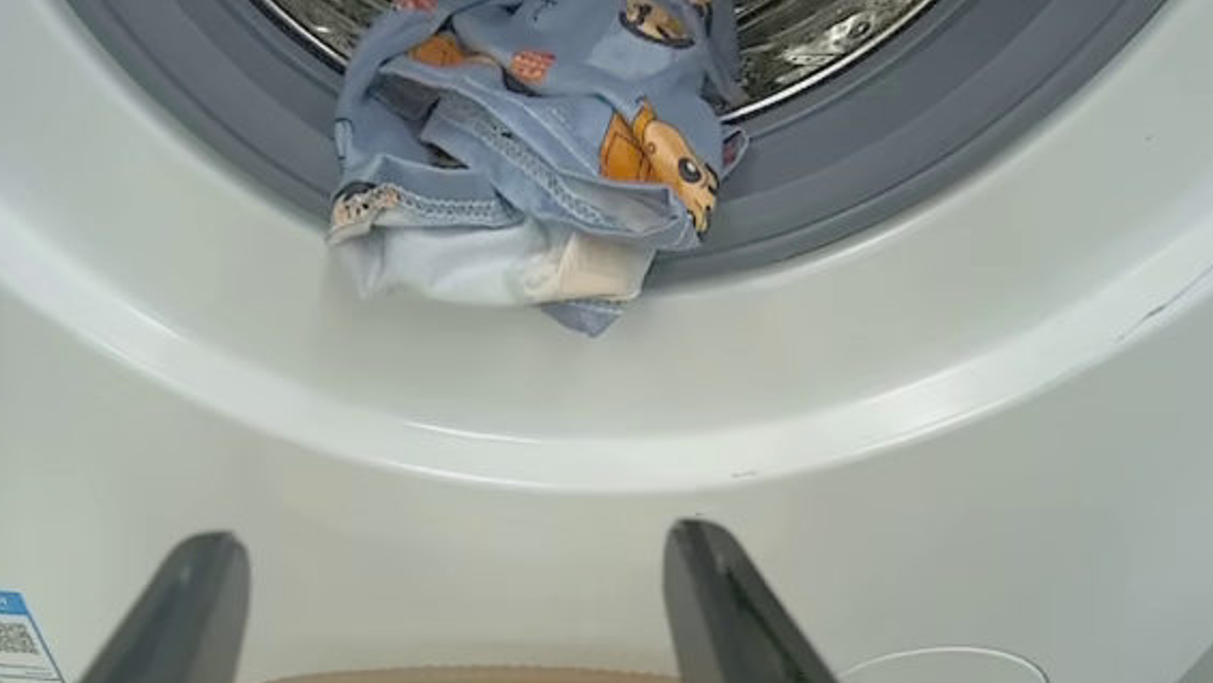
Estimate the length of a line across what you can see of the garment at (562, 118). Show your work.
Actual span ≈ 12.0 cm
Edge pixels: (344, 80), (737, 150)
Span in pixels = √((737 - 344)² + (150 - 80)²) = 399 px
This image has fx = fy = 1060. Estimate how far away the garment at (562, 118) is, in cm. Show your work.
Depth = focal length · actual span / span in pixels = 1060 · 12.0 / 399 = 31.9 cm
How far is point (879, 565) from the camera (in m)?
0.39
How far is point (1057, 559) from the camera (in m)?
0.39
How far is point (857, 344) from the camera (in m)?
0.34
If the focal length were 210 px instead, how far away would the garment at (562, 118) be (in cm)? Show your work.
Depth = focal length · actual span / span in pixels = 210 · 12.0 / 399 = 6.3 cm
